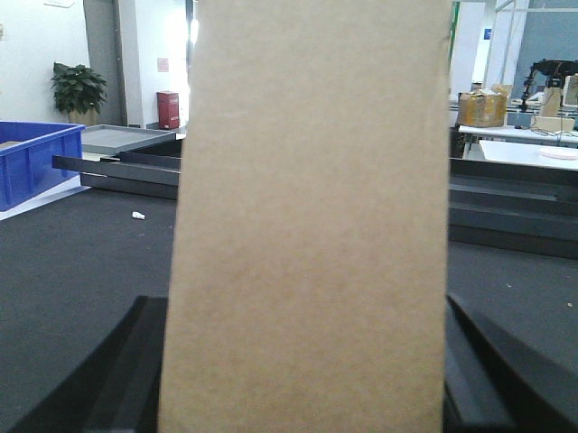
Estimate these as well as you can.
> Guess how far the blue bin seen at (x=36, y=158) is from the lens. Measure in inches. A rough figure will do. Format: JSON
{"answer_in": 44}
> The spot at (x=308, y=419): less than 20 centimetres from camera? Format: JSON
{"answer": true}
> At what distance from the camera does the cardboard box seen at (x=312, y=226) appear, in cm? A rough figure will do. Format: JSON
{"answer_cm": 9}
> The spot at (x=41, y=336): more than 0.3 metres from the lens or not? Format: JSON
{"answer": true}
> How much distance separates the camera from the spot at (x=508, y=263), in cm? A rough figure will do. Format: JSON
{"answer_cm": 88}
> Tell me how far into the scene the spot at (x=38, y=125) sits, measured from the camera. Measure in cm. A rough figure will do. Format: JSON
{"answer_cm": 125}
